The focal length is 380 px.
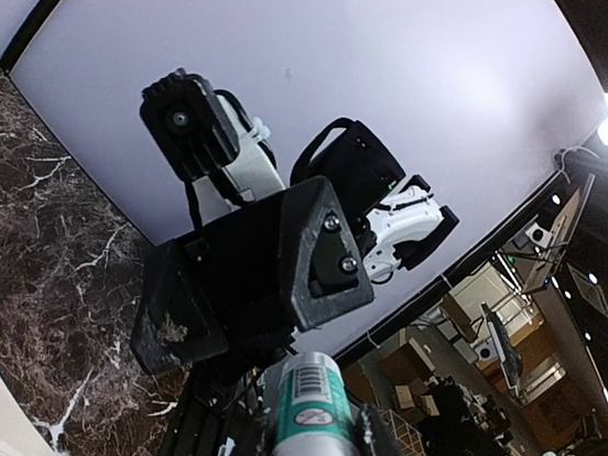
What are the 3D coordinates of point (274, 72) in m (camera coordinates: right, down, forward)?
(-0.053, -0.280, 0.641)

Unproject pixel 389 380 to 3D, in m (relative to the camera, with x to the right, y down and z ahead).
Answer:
(0.834, 1.497, 3.445)

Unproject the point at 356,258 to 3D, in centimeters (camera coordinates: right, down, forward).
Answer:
(2.5, 1.4, 17.8)

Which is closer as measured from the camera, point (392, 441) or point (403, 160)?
point (392, 441)

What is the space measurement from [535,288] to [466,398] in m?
3.18

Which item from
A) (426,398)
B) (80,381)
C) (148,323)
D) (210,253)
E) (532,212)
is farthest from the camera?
(426,398)

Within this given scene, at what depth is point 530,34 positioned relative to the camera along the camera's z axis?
59.0 cm

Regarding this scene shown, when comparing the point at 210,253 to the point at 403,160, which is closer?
the point at 210,253

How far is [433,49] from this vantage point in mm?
616

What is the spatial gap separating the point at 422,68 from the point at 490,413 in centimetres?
375.2

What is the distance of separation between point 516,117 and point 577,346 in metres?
5.79

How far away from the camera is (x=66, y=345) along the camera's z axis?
1.210 feet

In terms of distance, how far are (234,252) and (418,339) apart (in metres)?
4.01

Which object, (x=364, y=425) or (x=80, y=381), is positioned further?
(x=80, y=381)

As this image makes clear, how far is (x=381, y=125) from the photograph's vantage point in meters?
0.66

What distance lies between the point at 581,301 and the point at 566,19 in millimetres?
5368

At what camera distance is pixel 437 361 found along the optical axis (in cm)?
379.5

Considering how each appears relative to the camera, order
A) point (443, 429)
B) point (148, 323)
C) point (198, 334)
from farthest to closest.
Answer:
point (443, 429) > point (198, 334) > point (148, 323)

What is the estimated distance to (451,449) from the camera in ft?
9.37

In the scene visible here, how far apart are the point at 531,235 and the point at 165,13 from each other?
0.86 m

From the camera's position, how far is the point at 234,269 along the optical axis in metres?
0.20

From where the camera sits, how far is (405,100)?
64.9 centimetres

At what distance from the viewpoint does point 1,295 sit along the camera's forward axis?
12.92 inches
